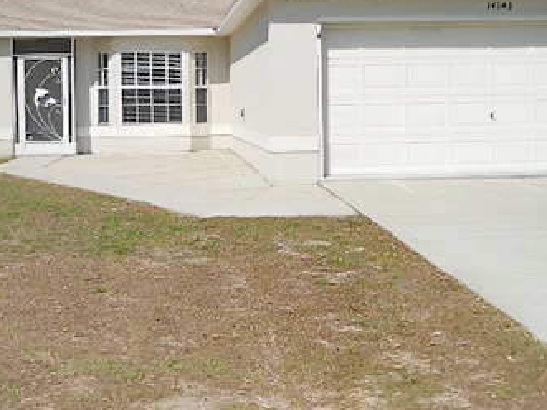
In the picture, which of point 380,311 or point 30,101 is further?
point 30,101

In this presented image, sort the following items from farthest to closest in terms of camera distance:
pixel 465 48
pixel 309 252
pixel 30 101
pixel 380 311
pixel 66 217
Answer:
pixel 30 101 > pixel 465 48 > pixel 66 217 > pixel 309 252 > pixel 380 311

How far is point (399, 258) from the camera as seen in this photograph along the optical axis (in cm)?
717

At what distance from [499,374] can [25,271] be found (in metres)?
4.12

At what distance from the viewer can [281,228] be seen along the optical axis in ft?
28.5

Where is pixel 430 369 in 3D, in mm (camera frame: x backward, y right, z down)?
(-4548, 883, 924)

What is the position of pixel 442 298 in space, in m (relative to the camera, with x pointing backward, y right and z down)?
(-5.93, 1.25, 0.69)

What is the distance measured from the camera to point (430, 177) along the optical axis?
1235 cm

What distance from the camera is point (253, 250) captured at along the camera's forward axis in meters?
7.64

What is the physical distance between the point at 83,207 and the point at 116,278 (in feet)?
12.7

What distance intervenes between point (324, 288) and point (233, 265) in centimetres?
112

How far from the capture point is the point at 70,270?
684cm

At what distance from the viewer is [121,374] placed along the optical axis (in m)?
4.44

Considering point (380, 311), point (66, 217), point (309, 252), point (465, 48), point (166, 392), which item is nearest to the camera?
point (166, 392)

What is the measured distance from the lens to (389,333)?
203 inches

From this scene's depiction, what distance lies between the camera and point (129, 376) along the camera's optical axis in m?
4.42

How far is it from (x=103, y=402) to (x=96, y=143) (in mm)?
14193

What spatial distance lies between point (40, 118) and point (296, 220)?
1025 cm

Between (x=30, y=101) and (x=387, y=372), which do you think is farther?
(x=30, y=101)

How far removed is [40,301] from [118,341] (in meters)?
1.15

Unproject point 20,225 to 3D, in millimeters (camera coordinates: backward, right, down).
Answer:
(-8910, -2922, 239)

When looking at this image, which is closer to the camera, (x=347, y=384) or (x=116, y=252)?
(x=347, y=384)

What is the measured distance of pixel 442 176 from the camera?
12.4m
